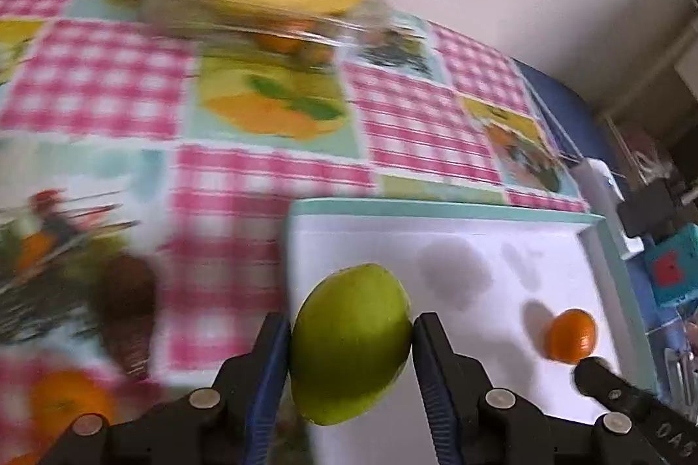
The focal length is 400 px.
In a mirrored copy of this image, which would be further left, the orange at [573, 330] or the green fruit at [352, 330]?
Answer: The orange
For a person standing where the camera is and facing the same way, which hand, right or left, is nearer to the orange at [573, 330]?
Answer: Right
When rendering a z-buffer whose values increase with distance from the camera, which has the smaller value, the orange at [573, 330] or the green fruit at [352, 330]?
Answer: The green fruit
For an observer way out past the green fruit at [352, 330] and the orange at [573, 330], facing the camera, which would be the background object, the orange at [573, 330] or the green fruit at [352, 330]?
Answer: The green fruit
